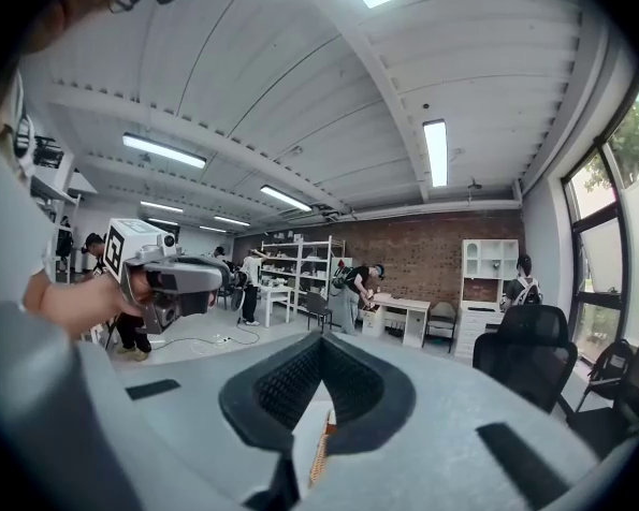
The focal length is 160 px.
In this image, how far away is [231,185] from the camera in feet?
10.836

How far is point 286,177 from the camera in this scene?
2.660m

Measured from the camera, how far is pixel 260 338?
8.253 ft

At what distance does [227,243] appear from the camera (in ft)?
19.090

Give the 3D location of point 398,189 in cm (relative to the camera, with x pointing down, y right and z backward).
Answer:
(-131.2, 158.3, -290.0)

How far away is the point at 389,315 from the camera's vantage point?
10.347 ft

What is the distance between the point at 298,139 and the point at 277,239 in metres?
3.815

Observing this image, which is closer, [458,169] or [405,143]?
[405,143]

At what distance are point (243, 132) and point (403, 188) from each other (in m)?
2.909

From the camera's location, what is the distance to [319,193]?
10.854 feet

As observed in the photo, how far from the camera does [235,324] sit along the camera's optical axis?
291.9 centimetres

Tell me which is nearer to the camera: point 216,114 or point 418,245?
point 216,114

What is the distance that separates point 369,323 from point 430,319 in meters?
1.150

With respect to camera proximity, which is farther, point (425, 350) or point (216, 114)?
point (425, 350)

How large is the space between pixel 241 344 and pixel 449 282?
3.800 metres

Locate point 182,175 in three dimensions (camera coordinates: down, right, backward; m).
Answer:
(-1.733, -3.023, -2.706)

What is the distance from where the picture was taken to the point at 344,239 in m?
4.230

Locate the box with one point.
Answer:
(319,458)
